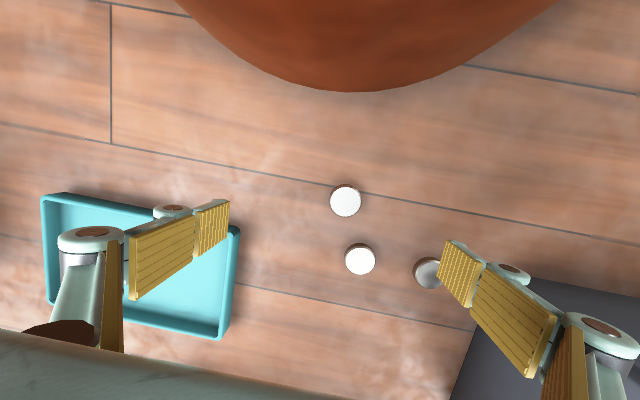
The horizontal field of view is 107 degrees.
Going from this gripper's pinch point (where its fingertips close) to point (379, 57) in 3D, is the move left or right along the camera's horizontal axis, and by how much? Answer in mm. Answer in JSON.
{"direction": "right", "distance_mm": 27}

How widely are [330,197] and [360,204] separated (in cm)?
3.3

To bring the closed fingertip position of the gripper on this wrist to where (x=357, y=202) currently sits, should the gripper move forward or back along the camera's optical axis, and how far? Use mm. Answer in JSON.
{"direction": "forward", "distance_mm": 56}

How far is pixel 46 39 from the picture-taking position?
0.824ft

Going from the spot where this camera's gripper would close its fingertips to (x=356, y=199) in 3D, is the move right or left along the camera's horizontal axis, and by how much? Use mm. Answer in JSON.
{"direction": "right", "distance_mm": 28}

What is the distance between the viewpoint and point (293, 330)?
0.302 metres

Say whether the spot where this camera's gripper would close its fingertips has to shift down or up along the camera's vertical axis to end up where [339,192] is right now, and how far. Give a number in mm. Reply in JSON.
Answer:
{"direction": "up", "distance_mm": 39}

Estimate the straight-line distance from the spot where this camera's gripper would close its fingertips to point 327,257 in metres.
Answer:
0.089

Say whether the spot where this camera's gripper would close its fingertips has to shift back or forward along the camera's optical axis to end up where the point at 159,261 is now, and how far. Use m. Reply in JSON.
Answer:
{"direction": "back", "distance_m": 0.074}

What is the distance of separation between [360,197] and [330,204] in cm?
3.3

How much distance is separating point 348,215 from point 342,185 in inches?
1.30

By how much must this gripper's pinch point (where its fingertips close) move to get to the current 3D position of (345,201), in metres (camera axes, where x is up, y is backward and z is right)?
(0.030, -0.056, 0.016)

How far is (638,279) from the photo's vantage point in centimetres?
25.9

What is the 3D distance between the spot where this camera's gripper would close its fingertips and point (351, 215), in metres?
0.065

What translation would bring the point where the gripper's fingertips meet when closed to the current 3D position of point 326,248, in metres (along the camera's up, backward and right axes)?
(-0.025, -0.079, -0.003)

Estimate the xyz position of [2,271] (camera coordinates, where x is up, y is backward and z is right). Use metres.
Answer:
(-0.094, -0.314, -0.418)

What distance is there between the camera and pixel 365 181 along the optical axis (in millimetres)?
258

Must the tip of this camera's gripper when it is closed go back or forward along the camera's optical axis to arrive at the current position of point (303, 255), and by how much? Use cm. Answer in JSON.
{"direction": "forward", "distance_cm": 8.3}

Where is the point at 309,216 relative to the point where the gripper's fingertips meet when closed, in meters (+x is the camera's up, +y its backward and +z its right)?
(0.013, -0.073, -0.023)

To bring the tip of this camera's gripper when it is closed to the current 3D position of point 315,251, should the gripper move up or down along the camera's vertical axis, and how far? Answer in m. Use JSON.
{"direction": "down", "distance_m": 0.029}
